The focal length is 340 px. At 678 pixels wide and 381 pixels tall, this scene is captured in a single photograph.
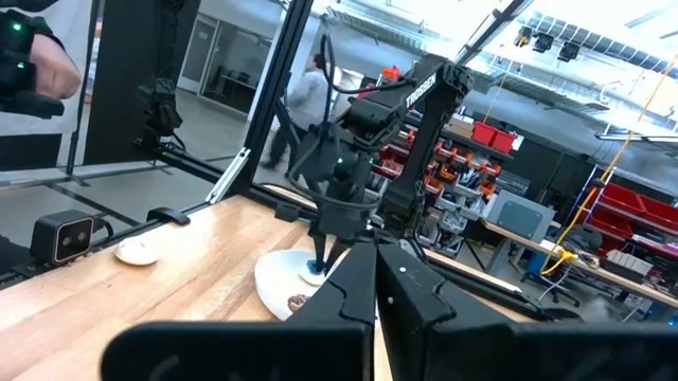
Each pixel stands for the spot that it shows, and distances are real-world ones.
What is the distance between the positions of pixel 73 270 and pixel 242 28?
473.9 cm

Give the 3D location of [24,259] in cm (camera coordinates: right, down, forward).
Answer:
(-32.4, 7.0, 35.0)

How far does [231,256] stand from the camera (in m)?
0.508

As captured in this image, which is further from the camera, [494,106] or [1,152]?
[494,106]

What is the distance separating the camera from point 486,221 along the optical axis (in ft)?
6.911

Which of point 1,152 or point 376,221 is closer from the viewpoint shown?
point 376,221

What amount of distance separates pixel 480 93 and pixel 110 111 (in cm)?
400.5

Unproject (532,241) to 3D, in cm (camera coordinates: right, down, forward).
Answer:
(117.8, 30.4, 208.6)

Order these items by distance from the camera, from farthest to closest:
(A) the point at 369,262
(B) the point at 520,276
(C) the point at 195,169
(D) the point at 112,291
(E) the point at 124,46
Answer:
(B) the point at 520,276, (E) the point at 124,46, (C) the point at 195,169, (D) the point at 112,291, (A) the point at 369,262

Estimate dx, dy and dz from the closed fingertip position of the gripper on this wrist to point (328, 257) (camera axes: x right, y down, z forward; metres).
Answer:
(-0.027, 0.081, 0.413)

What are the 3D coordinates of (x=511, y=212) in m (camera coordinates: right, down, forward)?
(1.080, 0.126, 2.152)

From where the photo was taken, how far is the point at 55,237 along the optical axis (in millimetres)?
340

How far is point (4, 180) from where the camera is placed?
1.944 meters

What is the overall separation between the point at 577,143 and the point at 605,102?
1.721 ft

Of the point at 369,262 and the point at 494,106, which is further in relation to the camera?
the point at 494,106

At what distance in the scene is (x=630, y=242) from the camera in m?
3.431

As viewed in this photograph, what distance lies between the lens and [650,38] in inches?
123.20

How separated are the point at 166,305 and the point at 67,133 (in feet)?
8.312

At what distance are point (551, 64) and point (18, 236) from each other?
4.832 m

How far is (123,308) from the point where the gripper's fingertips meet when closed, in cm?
33.4

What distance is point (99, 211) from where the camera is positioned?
6.632ft

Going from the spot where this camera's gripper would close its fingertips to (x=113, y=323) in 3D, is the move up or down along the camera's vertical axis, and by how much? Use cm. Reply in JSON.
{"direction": "down", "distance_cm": 10.4}

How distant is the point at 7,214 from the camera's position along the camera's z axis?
66.18 inches

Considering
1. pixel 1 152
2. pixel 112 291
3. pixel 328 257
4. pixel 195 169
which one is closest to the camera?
pixel 112 291

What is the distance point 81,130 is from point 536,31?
163.77 inches

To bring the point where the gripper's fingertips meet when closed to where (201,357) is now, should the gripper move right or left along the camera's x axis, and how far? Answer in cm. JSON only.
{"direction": "left", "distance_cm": 2.5}

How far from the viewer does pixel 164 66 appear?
713 mm
